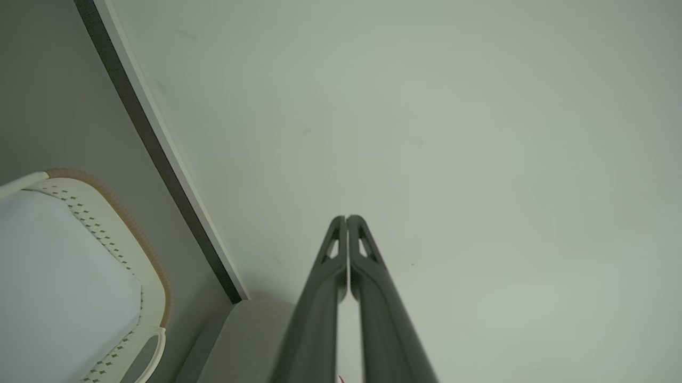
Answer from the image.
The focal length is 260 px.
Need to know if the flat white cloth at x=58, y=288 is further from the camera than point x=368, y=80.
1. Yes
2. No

2

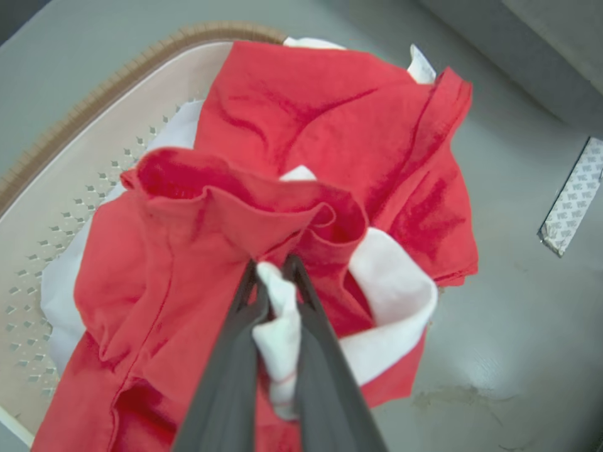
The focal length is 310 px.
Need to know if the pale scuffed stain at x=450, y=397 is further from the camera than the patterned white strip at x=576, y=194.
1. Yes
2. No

2

